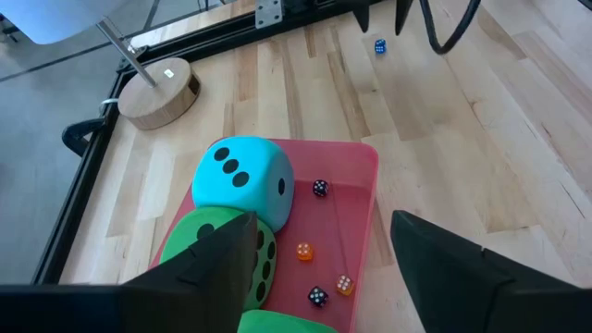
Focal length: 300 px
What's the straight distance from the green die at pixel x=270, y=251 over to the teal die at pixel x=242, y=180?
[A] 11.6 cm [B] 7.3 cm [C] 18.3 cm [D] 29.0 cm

B

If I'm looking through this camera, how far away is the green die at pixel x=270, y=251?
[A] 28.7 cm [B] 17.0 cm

A

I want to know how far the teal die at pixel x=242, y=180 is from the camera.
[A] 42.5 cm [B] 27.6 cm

B

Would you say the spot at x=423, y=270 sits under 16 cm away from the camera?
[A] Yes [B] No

A

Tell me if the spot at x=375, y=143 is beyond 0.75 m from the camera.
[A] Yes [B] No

B

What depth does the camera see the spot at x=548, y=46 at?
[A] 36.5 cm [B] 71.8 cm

A

